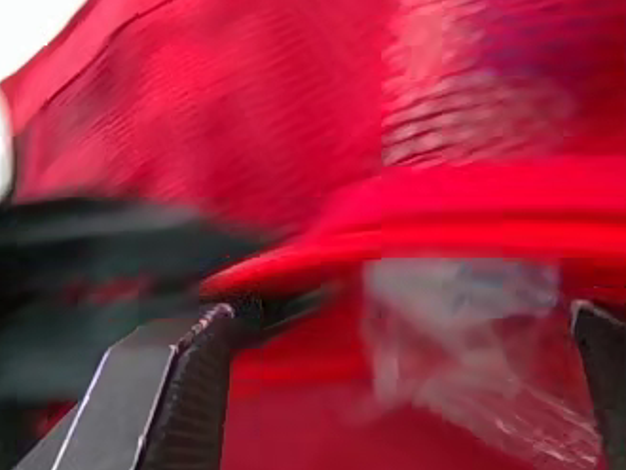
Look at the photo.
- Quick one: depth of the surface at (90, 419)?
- about 6.7 cm
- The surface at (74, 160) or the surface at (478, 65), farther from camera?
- the surface at (74, 160)
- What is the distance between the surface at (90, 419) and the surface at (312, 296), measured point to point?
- about 5.9 cm
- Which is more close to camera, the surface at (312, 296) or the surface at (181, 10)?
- the surface at (312, 296)
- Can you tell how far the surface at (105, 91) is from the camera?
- about 22.3 cm
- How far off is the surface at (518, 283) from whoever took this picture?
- about 10.8 cm
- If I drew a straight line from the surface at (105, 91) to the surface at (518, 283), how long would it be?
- about 15.5 cm
